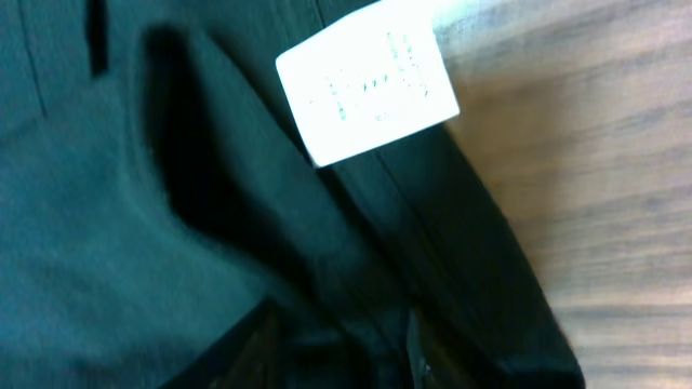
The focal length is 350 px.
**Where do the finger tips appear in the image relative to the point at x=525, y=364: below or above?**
In the image, the finger tips are above the point at x=525, y=364.

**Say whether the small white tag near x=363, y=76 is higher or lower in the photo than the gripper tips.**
In the photo, the small white tag near x=363, y=76 appears higher than the gripper tips.

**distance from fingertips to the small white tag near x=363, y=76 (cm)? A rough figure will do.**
The small white tag near x=363, y=76 is located 6 cm from the end effector's fingertips.

